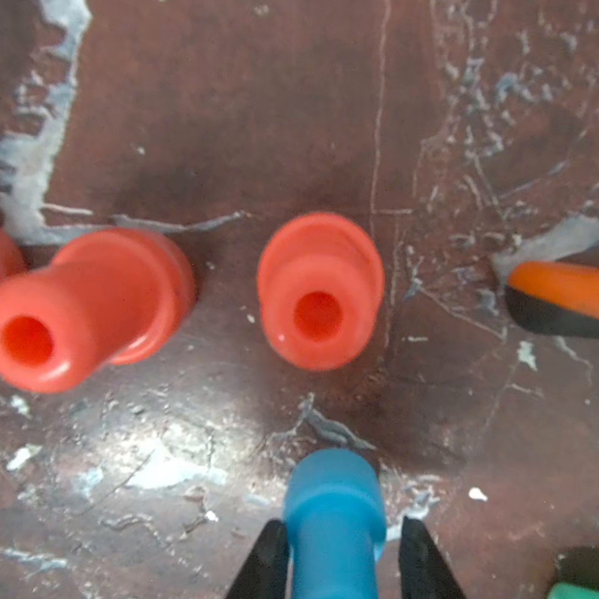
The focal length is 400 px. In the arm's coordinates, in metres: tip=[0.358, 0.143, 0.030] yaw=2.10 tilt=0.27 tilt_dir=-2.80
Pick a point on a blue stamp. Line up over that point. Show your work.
Blue stamp: at (334, 578)
Spot straight below the gripper: (345, 539)
Gap right in the image ≈ -0.003 m
Gap up in the image ≈ 0.006 m (as if seen from straight overhead; perspective puts the point's pixel below the landing spot)
Image right, in the arm's axes = (cos(yaw), sin(yaw)) = (cos(2.10), sin(2.10)) = (-0.505, 0.863)
Image up, in the arm's axes = (-sin(yaw), cos(yaw)) = (-0.863, -0.505)
Move = gap right × image right + gap up × image up = -0.003 × (-0.505, 0.863) + 0.006 × (-0.863, -0.505) = (-0.004, -0.006) m
Goal = tip + move = (0.358, 0.143) + (-0.004, -0.006) = (0.354, 0.137) m
Distance to move = √((-0.004)² + (-0.006)²) = 0.007 m
Lined up to begin with (within 0.02 m)? 0.007 < 0.02, so yes
